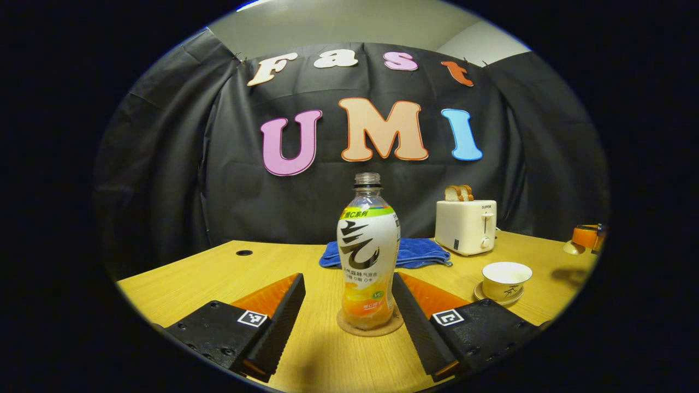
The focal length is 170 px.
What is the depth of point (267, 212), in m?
0.708
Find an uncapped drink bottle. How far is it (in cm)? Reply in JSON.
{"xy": [367, 256], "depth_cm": 15.2}
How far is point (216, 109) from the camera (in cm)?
60.6
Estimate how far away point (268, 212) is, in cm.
71.0
